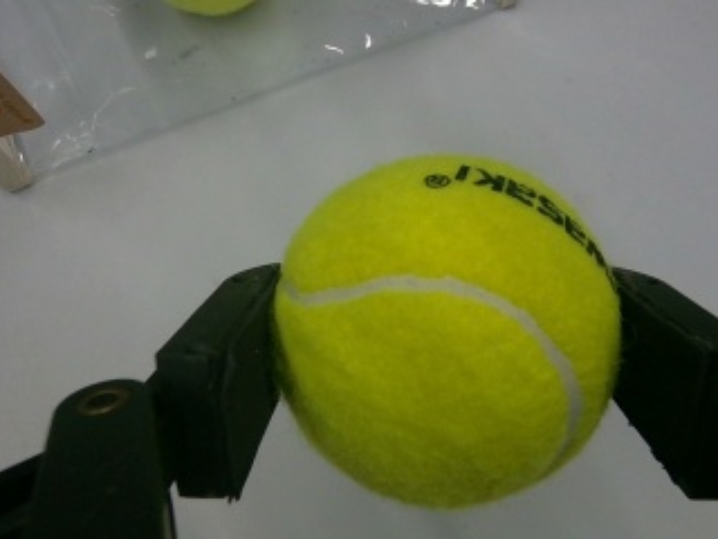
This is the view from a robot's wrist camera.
Prompt: What is the depth value of the spot at 196,209?
Response: 0.209 metres

Prompt: Can you tell how far the spot at 582,169 is from the camera?
Response: 0.215 metres

Prompt: Next, the distance between the spot at 221,160 and the spot at 68,32.
Response: 0.101 metres

Prompt: How much distance lies between the spot at 196,209 and the spot at 582,236, point to point?
Response: 0.168 metres

